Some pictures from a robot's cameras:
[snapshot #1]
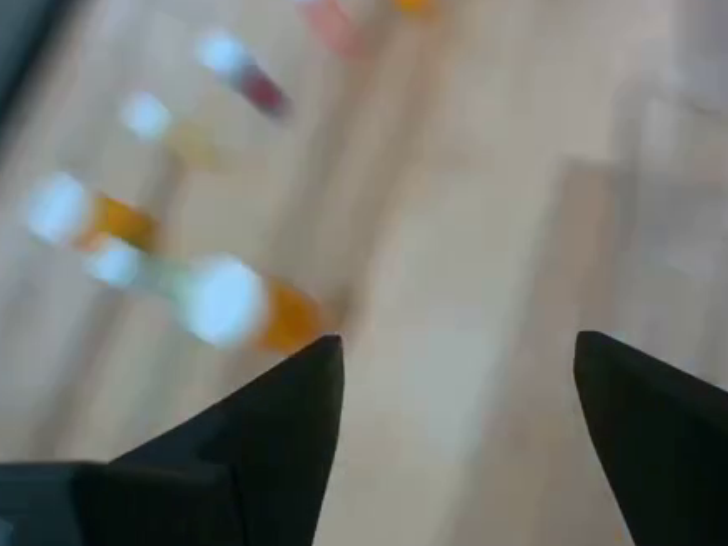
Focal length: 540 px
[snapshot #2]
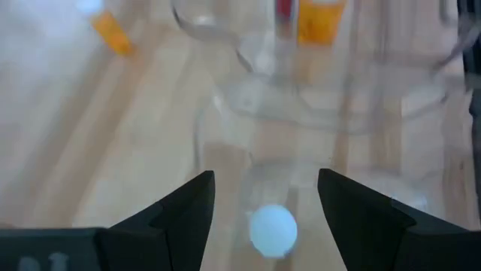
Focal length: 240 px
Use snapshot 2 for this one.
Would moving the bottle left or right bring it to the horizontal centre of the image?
Right.
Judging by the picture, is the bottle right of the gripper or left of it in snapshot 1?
Left.
